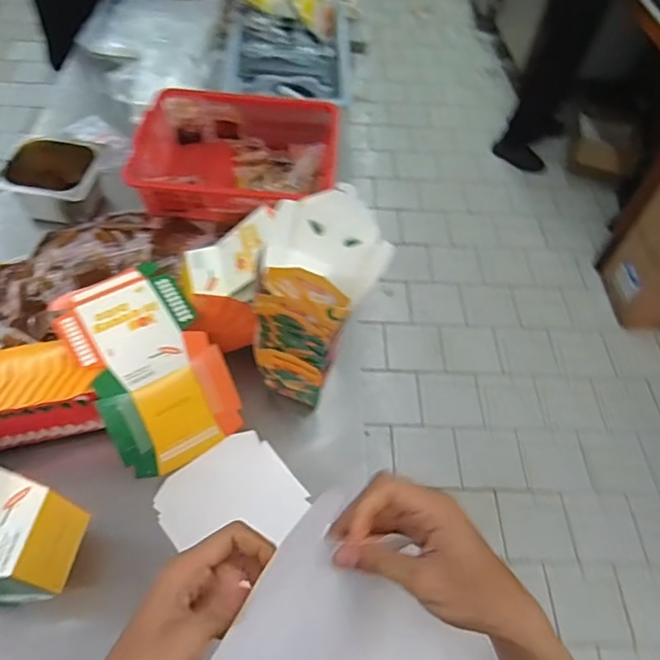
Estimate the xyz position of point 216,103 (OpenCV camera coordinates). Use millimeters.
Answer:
(-252, -504, 1218)

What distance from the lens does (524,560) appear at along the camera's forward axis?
1611mm

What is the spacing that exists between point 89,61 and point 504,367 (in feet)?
5.27

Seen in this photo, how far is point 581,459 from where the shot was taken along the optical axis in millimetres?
1797

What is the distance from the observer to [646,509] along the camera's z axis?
5.656 feet

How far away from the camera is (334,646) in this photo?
1.582 feet

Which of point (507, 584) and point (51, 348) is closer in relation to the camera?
point (507, 584)

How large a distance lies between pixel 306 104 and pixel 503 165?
1.75m

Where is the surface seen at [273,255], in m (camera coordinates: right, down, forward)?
(-0.072, -0.096, 0.704)

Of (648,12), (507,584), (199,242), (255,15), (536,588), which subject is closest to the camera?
(507,584)

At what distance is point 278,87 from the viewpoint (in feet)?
4.34

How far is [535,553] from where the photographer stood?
161.4cm

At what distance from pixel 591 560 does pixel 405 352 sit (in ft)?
2.75

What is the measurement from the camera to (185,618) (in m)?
0.32

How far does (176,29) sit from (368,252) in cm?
118.1

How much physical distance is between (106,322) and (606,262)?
204.5 cm

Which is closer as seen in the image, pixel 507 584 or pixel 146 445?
pixel 507 584

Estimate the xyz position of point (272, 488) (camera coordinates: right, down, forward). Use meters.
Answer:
(-0.083, 0.230, 0.805)

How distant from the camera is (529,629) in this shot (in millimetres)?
370

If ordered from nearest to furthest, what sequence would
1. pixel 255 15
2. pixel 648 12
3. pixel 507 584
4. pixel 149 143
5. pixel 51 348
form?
pixel 507 584 < pixel 51 348 < pixel 149 143 < pixel 255 15 < pixel 648 12

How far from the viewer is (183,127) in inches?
48.21

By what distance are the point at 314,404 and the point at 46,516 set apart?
0.39m
